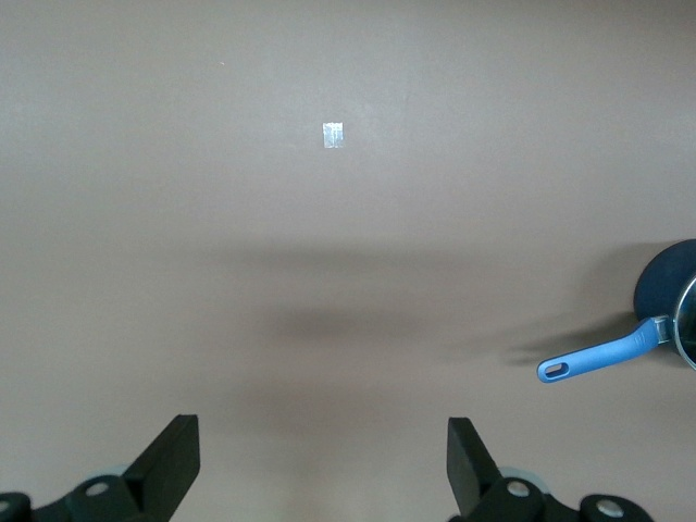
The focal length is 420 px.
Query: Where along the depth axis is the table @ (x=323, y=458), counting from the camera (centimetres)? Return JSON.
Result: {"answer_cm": 63}
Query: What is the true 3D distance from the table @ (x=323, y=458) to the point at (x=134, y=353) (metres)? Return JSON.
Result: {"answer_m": 0.32}
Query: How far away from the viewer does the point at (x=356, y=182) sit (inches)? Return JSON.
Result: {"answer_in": 22}
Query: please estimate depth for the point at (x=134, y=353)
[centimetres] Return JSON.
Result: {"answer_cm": 60}
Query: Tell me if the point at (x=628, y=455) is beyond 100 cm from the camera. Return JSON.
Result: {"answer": false}
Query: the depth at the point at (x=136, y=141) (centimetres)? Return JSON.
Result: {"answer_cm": 54}
